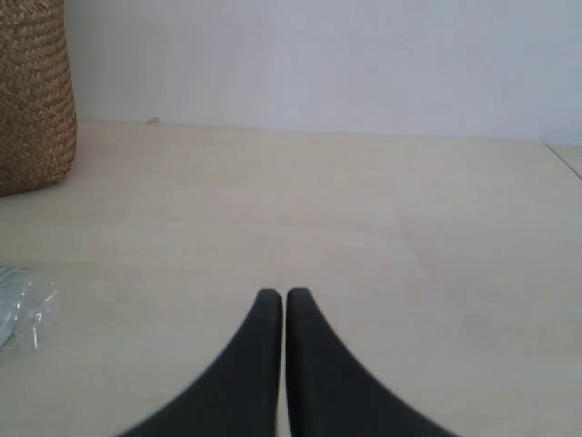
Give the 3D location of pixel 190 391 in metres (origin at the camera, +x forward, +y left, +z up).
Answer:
(0.071, 0.016, -0.030)

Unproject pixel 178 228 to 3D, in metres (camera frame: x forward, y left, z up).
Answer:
(0.468, 0.116, -0.030)

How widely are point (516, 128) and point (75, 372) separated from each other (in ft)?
2.146

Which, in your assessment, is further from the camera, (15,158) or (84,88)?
(84,88)

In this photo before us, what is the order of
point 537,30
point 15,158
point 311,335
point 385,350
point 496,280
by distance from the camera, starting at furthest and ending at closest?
point 537,30
point 15,158
point 496,280
point 385,350
point 311,335

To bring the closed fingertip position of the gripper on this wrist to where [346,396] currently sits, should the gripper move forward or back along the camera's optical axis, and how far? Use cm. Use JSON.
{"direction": "back", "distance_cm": 5.1}

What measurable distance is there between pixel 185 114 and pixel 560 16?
533mm

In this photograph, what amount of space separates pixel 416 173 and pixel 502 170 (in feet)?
0.396

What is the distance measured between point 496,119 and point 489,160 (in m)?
0.082

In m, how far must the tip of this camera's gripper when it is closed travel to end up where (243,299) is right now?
0.271

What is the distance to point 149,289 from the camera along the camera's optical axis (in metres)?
0.390

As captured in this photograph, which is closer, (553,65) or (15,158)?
(15,158)

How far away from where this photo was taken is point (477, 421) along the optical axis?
0.301m

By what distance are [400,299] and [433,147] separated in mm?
335

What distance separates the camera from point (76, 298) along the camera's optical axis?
0.378 meters

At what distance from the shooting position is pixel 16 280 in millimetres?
392

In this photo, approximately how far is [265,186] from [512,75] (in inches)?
15.30

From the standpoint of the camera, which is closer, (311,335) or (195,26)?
(311,335)

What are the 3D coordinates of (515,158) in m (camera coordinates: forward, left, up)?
(0.640, -0.319, 0.057)

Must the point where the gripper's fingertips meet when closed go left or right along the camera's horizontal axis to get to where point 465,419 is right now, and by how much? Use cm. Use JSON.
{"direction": "right", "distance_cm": 11.7}

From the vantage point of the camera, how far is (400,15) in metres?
0.595

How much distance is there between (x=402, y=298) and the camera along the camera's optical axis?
1.293 feet

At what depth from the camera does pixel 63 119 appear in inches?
20.25

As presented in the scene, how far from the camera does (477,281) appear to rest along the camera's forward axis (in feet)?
1.368

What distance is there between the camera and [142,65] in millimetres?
640

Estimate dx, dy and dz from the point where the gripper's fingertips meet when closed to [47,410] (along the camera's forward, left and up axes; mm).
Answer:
(173, 156, -105)

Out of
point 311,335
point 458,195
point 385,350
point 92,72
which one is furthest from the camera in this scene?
point 92,72
